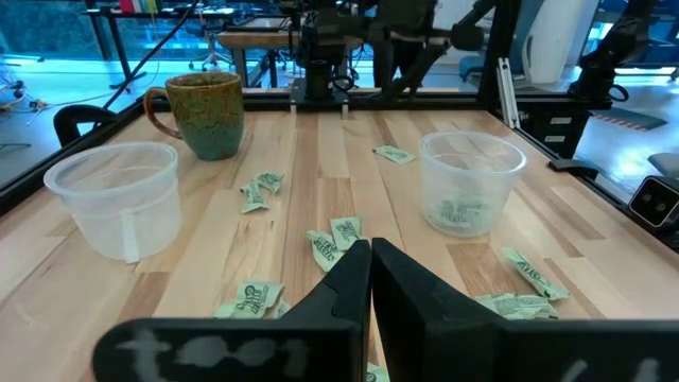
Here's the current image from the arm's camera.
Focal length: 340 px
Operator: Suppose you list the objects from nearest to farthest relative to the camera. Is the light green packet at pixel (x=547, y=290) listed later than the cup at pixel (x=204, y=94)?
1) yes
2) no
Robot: 2
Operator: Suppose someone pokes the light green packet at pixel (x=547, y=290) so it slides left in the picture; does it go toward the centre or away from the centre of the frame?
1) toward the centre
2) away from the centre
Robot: 1
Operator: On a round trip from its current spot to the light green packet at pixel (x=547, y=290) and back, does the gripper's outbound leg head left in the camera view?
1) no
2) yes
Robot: 1
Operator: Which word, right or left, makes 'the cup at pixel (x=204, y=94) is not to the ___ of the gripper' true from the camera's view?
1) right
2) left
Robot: 1
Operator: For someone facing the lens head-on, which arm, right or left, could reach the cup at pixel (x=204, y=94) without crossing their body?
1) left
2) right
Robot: 2
